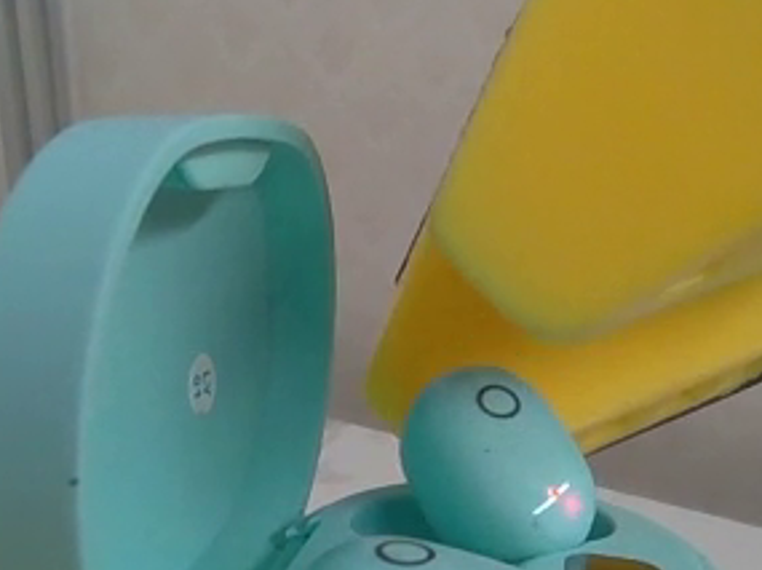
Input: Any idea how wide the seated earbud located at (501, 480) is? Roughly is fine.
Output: Roughly 15 millimeters.
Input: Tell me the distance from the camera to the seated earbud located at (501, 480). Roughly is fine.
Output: Roughly 87 millimeters.
